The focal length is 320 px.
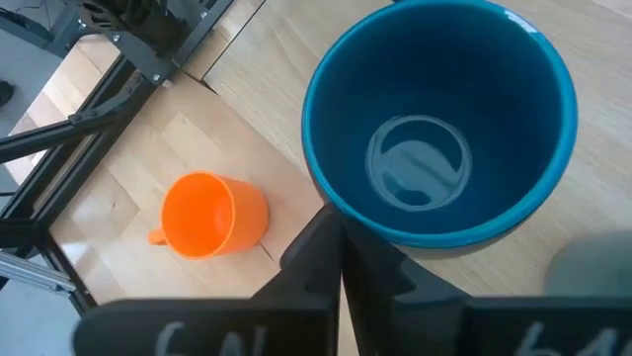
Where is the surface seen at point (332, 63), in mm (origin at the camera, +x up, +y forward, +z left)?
(43, 121, -7)

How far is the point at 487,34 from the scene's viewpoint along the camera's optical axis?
11.4cm

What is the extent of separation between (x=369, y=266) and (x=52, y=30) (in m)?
2.017

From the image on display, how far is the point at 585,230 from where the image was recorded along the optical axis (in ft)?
0.563

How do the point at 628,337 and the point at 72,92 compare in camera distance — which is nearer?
the point at 628,337

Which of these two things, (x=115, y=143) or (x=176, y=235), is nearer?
(x=176, y=235)

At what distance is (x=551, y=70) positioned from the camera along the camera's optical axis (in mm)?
101

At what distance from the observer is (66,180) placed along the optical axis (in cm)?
47.7

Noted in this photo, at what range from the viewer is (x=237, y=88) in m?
0.257

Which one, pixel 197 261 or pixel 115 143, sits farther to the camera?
pixel 115 143

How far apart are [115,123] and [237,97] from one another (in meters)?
0.300

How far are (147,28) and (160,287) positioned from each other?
33.3 centimetres

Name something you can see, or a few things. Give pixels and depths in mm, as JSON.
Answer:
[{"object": "dark blue mug", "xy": [440, 125], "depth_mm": 157}]

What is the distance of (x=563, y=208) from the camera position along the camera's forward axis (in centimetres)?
17.6

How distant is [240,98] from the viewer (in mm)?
255

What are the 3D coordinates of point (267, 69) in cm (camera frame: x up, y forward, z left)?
(8.5, 25.0, 3.6)

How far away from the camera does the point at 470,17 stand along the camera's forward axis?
0.368 ft

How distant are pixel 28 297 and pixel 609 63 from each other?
0.713 metres
